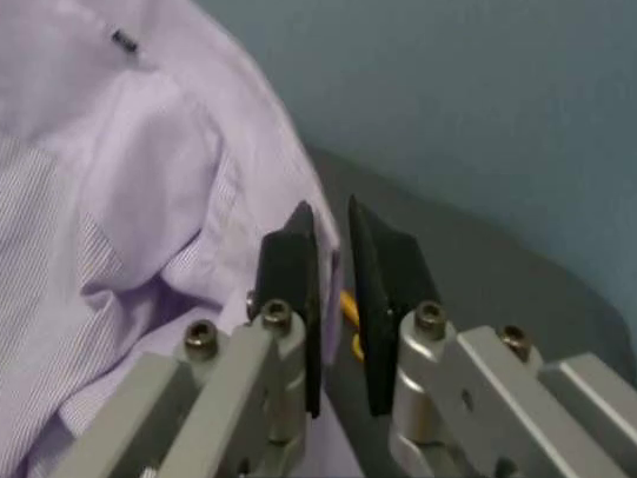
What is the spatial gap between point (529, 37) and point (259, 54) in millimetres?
298

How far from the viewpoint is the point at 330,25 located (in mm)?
431

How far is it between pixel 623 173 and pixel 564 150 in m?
0.057

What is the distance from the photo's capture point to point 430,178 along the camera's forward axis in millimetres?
482

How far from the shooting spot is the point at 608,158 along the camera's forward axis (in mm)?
397

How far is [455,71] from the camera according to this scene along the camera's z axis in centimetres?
40.9

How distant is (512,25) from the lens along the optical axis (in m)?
0.368

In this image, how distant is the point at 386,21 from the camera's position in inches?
16.07

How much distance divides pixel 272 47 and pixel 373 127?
14.6 cm

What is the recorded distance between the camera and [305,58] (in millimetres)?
461

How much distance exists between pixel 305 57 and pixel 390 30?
105 mm

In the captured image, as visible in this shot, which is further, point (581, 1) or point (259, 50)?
point (259, 50)

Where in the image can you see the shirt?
(103, 184)

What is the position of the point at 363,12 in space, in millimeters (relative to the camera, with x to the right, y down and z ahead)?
(48, -183, 412)

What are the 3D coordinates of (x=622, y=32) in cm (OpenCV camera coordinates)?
(26.4, -13.5, 34.2)

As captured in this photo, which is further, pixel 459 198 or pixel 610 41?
pixel 459 198

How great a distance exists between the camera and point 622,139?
0.385 metres
